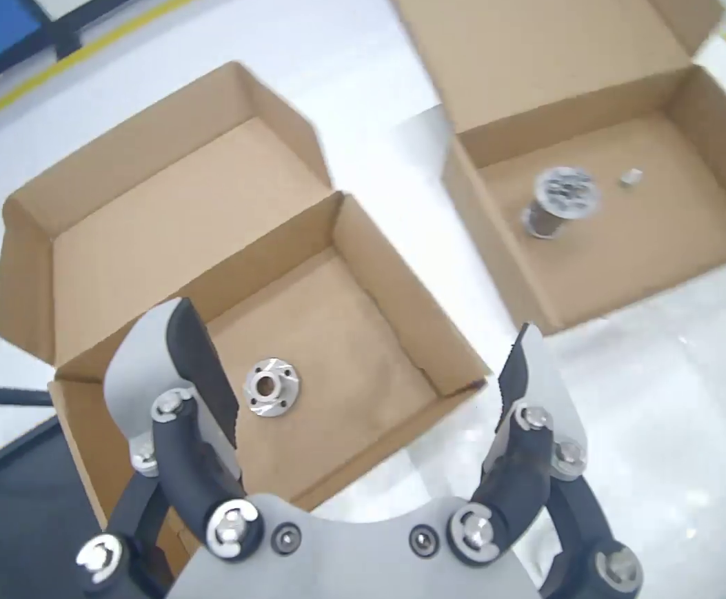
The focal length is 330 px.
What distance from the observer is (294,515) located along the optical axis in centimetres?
6.2

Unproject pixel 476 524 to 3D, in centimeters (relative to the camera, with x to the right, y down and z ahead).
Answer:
(2.1, 4.2, 6.0)

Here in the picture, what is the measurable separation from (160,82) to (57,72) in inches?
20.85

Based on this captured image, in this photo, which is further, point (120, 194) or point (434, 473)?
point (120, 194)

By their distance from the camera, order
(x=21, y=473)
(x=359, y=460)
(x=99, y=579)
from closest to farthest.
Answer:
1. (x=99, y=579)
2. (x=359, y=460)
3. (x=21, y=473)

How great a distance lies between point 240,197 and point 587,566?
36.1 cm

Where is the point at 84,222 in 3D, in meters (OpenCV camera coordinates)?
(-0.334, -0.094, 0.367)

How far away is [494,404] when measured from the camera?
12.52 inches

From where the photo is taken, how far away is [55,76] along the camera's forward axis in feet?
4.023

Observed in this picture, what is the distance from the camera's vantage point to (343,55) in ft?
3.756

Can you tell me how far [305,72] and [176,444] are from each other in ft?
4.438

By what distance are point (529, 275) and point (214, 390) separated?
0.875 ft

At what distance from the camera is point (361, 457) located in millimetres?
292

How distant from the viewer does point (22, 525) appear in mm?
470

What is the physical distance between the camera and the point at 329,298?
34.8 cm

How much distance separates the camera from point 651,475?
11.76 inches

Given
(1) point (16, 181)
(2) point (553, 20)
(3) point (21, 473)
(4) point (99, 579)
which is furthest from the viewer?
(1) point (16, 181)

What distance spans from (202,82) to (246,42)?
114.5cm

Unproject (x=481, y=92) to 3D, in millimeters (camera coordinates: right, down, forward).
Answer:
(118, -207, 337)

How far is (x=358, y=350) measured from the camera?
0.332 m

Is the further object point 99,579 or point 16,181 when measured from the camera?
point 16,181

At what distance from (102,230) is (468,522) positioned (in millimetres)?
449

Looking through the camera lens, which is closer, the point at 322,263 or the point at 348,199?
the point at 348,199
